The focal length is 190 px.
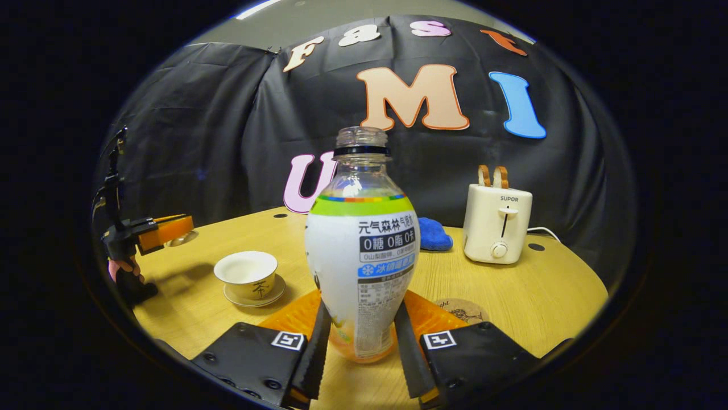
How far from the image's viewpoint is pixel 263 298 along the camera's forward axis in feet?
0.601

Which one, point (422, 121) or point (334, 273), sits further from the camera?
point (422, 121)

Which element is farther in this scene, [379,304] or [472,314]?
[472,314]

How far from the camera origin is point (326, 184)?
784 millimetres

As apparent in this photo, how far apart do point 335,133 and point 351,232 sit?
0.792 meters

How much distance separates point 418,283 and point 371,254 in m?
0.257

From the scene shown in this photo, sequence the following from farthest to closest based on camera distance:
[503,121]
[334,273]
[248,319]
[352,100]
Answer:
1. [352,100]
2. [503,121]
3. [248,319]
4. [334,273]

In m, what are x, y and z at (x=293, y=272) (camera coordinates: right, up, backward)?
(-0.125, -0.127, -0.290)

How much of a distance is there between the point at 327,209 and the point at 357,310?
6.2 centimetres

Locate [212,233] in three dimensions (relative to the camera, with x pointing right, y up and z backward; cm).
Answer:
(-50.0, -8.8, -44.4)

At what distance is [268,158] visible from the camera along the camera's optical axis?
911mm

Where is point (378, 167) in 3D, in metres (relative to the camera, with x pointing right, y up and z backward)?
(0.007, 0.025, -0.092)

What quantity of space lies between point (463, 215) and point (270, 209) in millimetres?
902

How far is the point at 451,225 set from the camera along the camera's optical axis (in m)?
0.644

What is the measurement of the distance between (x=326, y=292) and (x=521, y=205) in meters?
0.361

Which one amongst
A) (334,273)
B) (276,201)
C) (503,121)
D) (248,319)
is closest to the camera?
(334,273)

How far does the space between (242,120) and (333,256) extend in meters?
1.207

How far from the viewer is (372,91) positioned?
0.588 m

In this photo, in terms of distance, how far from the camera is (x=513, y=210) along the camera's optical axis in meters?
0.258

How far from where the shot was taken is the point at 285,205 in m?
0.845

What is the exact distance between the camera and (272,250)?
386 mm

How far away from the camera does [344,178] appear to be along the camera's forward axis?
0.294ft

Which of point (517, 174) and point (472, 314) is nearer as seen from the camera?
point (472, 314)
